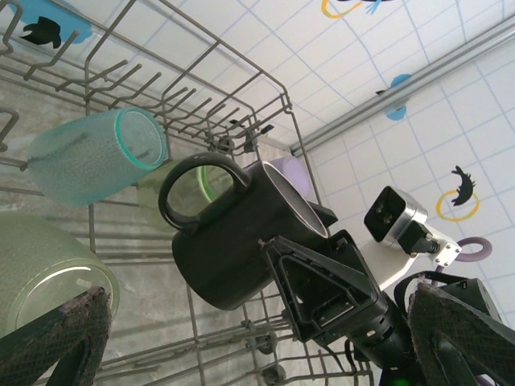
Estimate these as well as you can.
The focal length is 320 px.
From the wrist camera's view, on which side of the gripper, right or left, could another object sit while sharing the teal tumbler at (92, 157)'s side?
left

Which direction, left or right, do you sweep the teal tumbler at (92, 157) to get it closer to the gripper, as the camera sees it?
right

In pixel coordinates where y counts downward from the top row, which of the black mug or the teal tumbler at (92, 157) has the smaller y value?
the teal tumbler

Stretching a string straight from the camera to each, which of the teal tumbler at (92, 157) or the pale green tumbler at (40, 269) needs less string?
the pale green tumbler

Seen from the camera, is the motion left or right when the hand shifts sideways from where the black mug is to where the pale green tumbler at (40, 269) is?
left

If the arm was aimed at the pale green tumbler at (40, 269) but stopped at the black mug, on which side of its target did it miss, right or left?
right

